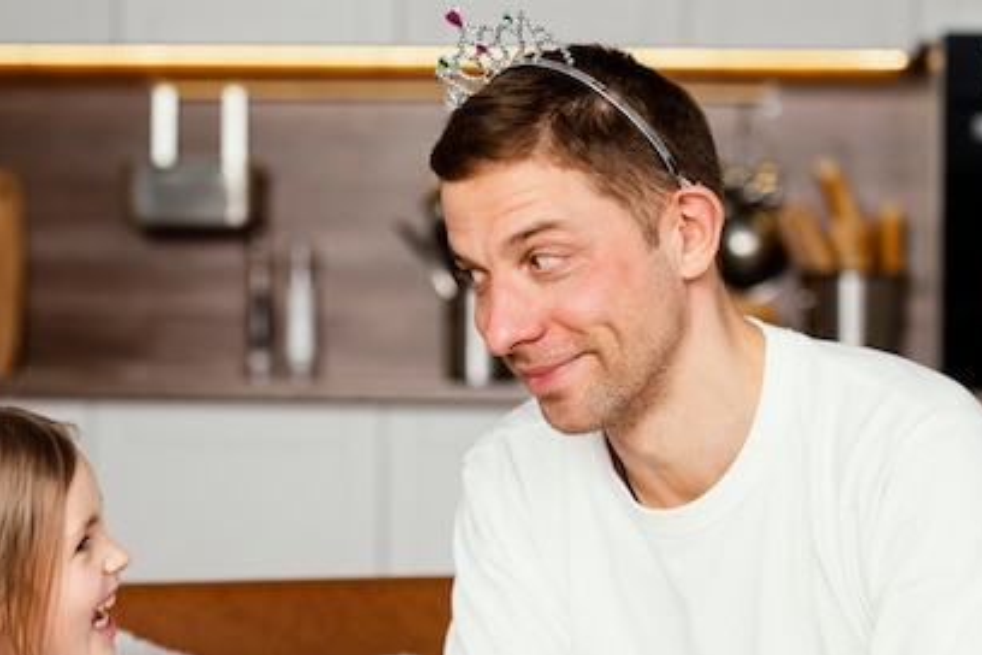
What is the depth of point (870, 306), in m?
4.00
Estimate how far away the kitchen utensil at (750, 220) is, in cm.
399.4
